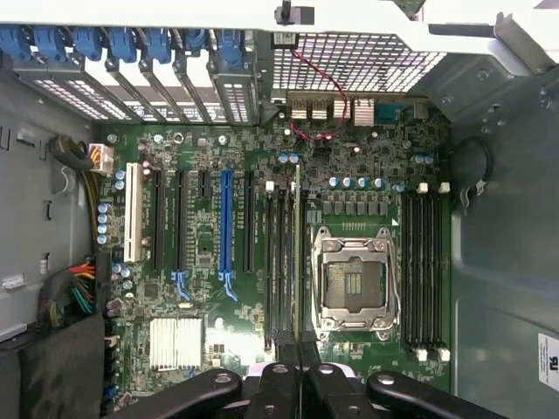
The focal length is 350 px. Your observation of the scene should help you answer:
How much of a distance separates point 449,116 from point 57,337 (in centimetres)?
32.8

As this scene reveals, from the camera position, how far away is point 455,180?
1.040ft

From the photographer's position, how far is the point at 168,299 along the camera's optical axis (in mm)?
311

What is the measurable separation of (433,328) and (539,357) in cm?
10.2

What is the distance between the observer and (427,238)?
0.319 m

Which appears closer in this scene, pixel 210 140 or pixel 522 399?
pixel 522 399

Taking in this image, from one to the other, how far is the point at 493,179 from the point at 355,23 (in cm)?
17.6

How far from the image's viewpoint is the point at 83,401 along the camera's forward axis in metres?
0.254

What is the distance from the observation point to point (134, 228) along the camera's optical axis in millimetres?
298

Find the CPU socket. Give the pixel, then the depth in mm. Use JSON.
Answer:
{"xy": [354, 284], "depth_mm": 314}

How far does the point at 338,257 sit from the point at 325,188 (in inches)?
2.56

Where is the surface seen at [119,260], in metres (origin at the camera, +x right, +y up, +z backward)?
(-0.144, -0.042, -0.309)

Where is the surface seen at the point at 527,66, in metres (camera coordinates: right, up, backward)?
(0.139, 0.082, -0.190)

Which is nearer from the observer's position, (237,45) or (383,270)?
(237,45)

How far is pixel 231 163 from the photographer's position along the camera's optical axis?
318 mm

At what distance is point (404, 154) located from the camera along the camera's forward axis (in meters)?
0.323

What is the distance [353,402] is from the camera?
8.6cm
